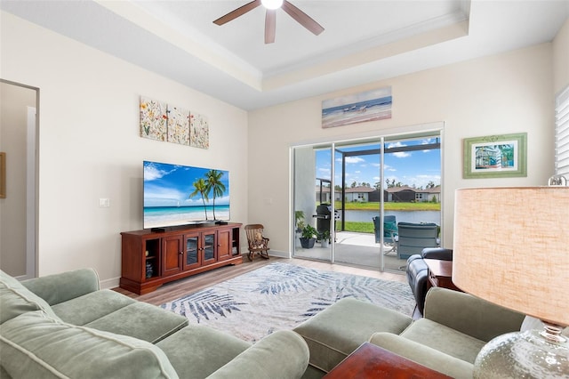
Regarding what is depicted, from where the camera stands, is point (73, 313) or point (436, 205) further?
point (436, 205)

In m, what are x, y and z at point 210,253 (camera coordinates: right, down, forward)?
(-1.15, 0.98, 4.11)

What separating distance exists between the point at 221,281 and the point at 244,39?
3295 mm

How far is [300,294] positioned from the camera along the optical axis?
3.20 m

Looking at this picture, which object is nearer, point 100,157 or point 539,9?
point 539,9

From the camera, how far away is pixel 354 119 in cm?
446

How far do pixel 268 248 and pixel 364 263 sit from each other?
1.78 m

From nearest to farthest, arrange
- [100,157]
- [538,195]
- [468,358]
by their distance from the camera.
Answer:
[538,195], [468,358], [100,157]

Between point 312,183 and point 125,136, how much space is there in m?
3.13

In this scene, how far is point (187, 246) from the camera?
374 cm

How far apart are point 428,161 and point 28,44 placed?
509 cm

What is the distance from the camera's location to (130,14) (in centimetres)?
279

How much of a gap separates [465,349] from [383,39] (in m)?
3.57

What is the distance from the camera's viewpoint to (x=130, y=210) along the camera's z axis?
12.1 ft

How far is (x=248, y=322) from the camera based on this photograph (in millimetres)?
2467

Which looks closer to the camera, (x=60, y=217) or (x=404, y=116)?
(x=60, y=217)

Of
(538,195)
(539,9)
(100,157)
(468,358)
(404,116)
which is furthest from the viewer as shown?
(404,116)

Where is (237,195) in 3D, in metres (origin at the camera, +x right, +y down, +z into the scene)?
(-0.96, 0.12, 5.46)

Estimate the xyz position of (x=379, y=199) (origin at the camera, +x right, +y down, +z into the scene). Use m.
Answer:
(1.54, 0.17, 4.32)

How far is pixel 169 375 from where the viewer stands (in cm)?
65

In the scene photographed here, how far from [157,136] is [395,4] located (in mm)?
3510

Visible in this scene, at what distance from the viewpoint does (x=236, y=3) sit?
295 cm

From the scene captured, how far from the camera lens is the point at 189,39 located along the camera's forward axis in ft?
11.3
